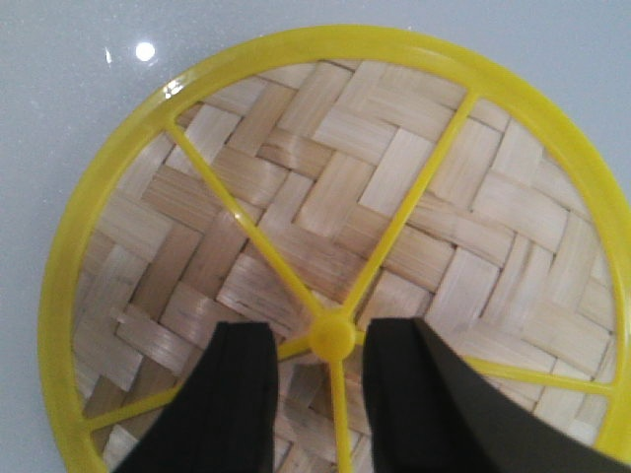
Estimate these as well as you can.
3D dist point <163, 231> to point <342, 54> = 9.0 centimetres
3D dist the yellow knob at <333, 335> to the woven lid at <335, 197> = 4.5 centimetres
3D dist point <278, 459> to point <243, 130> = 11.0 centimetres
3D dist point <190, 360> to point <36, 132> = 12.1 centimetres
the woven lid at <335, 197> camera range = 16.1 centimetres
